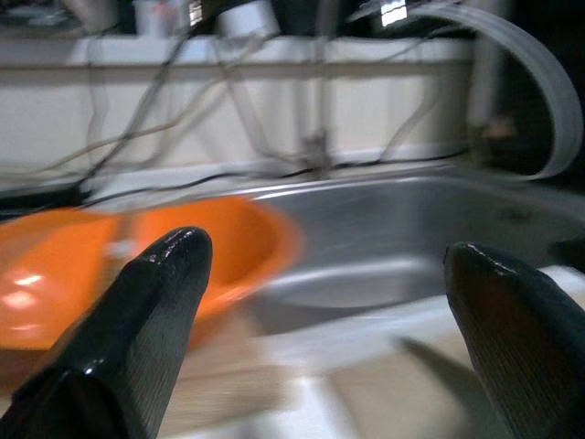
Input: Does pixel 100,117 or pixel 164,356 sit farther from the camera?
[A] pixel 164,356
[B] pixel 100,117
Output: [B] pixel 100,117
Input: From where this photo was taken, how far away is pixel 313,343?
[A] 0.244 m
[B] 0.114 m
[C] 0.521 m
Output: [A] 0.244 m
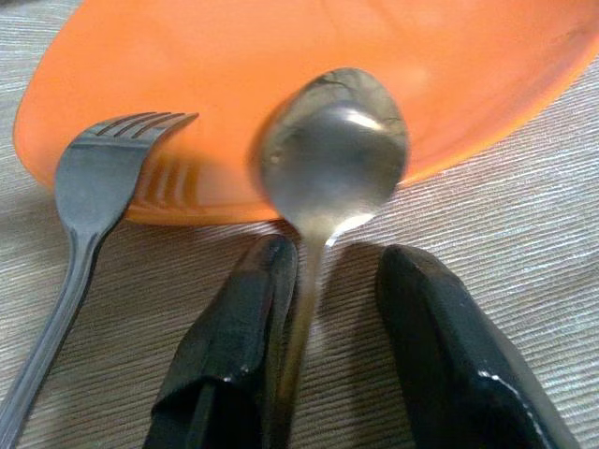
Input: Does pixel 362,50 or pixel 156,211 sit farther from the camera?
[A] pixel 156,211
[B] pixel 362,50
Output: [B] pixel 362,50
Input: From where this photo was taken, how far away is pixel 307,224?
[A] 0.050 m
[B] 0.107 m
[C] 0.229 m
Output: [B] 0.107 m
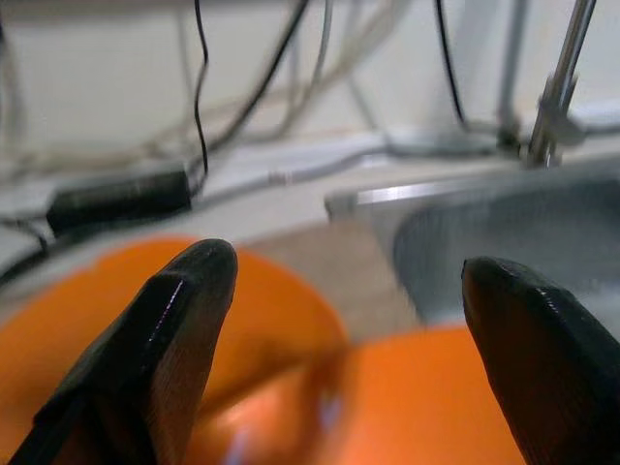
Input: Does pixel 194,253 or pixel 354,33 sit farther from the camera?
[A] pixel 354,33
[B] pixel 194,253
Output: [A] pixel 354,33
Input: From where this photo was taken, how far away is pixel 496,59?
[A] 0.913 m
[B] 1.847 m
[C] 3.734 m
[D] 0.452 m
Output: [D] 0.452 m
